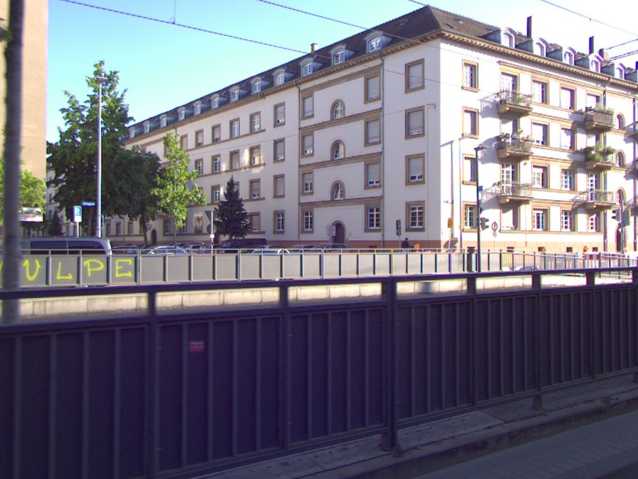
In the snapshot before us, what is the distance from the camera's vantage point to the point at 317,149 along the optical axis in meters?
44.4

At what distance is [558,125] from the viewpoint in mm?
44133

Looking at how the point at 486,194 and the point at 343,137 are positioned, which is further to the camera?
the point at 343,137

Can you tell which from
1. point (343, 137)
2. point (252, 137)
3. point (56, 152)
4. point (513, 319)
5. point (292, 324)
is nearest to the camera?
point (513, 319)

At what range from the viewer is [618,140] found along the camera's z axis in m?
48.9

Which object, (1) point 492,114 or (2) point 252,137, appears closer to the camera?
(1) point 492,114

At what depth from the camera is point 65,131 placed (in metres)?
36.3

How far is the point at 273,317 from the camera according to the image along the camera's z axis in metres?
9.88

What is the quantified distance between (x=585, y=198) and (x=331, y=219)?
2091 centimetres

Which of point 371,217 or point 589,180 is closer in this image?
point 371,217

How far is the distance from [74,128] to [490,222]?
100ft

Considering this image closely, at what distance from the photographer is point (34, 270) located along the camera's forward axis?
12.0 meters

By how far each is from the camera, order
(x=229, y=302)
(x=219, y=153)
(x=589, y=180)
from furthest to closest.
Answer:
(x=219, y=153), (x=589, y=180), (x=229, y=302)

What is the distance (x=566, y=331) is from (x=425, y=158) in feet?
110

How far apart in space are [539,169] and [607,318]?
1644 inches

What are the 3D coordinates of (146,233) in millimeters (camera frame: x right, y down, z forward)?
(-22690, -723, 68045)

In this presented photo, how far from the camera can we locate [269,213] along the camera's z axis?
49093mm

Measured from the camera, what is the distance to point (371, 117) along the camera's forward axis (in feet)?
133

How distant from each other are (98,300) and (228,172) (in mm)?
44932

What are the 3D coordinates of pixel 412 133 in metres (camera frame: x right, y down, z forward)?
(6.47, -7.11, 37.63)

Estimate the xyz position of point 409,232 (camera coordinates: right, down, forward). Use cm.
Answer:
(626, -50, 3780)

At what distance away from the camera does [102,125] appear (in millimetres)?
36720

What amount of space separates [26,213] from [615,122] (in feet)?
158
